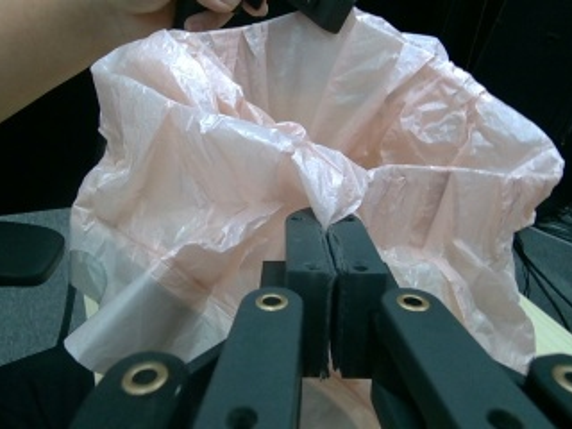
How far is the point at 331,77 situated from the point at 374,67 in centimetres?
2.6

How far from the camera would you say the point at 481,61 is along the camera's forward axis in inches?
61.41

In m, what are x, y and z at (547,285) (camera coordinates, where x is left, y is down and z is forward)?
(-1.119, 0.302, 1.651)

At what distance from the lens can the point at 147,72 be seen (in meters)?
0.169

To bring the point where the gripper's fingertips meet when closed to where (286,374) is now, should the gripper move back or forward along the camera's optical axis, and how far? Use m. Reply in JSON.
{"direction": "back", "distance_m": 0.058}

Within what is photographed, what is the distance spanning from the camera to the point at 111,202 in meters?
0.161

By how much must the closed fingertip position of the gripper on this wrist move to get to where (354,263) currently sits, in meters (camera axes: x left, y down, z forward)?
(-0.006, 0.004, -0.031)

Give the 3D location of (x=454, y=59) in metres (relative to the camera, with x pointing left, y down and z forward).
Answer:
(-0.692, -0.634, 1.585)

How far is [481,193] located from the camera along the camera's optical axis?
0.534 ft

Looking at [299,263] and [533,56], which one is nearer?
[299,263]

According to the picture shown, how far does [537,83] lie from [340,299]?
1.771 metres

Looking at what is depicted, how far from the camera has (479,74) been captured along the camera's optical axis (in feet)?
5.194

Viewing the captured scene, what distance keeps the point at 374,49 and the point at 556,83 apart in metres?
1.598

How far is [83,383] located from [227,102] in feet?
1.521

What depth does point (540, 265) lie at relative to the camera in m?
1.756

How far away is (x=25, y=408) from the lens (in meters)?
0.438

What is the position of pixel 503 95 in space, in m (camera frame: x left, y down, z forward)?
(-0.881, -0.483, 1.569)

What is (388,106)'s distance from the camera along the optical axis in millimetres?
223

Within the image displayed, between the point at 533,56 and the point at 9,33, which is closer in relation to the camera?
the point at 9,33

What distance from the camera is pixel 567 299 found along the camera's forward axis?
159.2 cm

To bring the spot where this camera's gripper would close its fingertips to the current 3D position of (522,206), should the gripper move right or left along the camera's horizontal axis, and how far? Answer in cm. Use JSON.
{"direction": "right", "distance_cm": 9.2}

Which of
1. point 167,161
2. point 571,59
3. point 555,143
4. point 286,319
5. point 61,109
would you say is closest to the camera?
point 286,319

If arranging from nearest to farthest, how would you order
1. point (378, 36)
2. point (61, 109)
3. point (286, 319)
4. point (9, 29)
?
1. point (286, 319)
2. point (378, 36)
3. point (9, 29)
4. point (61, 109)

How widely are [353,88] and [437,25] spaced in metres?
1.555

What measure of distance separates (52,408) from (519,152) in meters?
0.531

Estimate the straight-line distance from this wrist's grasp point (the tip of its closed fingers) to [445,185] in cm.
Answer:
8.1
